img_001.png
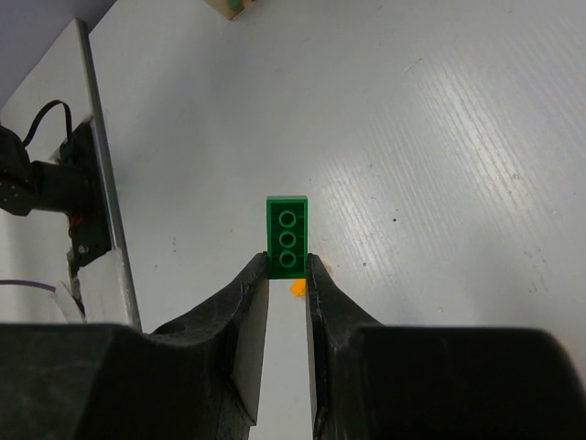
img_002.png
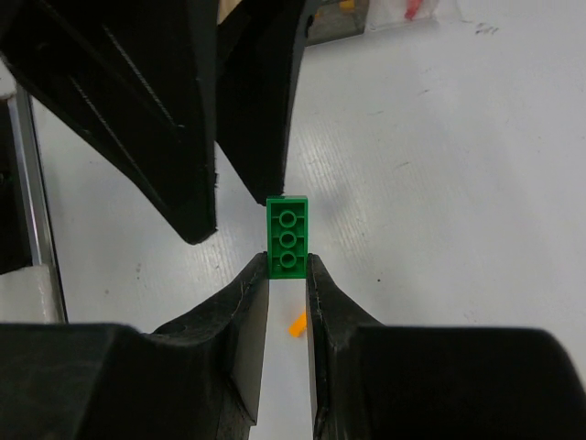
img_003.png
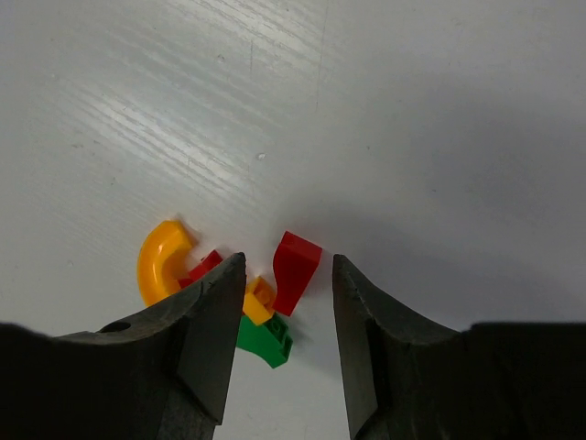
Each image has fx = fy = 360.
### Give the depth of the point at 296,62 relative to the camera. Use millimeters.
142

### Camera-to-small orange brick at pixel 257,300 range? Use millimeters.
164

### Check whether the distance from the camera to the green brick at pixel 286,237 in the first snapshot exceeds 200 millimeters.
No.

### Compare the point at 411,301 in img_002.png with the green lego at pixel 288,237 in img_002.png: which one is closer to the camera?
green lego at pixel 288,237 in img_002.png

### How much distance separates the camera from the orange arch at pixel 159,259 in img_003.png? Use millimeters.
167

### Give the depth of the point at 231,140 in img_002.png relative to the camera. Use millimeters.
168

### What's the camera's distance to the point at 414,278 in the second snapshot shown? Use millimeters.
354

